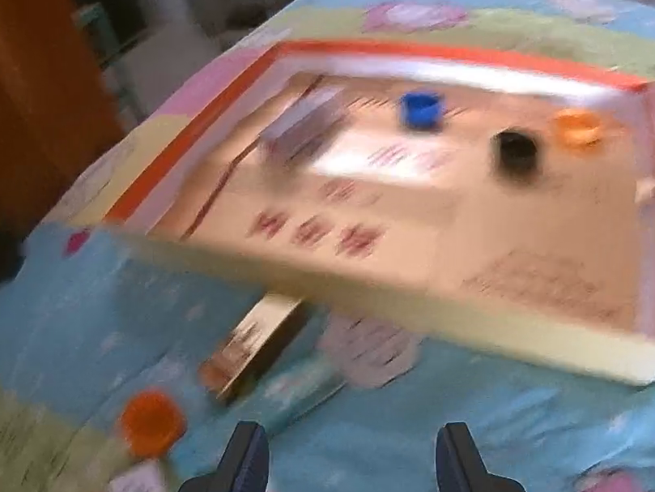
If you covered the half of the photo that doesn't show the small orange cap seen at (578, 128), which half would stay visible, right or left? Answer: Right.
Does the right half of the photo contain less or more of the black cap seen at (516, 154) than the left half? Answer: More.
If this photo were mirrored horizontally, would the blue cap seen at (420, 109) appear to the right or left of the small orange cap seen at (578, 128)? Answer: Right.
